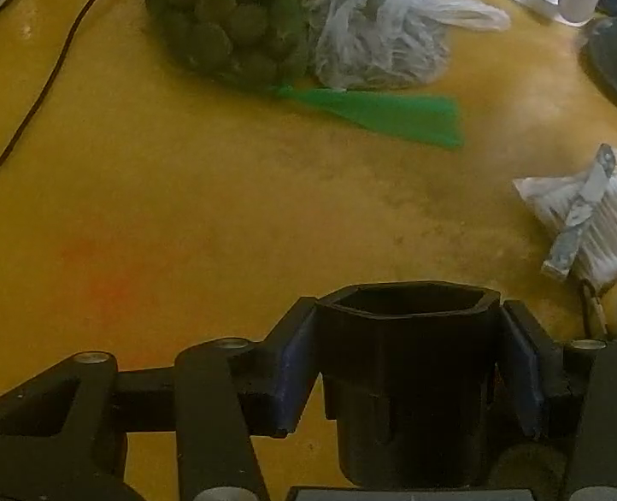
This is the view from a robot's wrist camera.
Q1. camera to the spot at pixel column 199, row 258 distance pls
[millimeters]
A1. approx. 228 millimeters

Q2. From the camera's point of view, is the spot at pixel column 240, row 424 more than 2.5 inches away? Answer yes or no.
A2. yes

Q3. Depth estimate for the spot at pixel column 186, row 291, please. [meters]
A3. approx. 0.220 meters

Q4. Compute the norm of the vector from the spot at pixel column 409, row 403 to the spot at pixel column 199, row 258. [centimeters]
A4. approx. 13.7 centimeters

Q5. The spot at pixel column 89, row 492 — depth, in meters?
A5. approx. 0.063 meters

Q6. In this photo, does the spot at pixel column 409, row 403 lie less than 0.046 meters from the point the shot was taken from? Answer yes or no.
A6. no

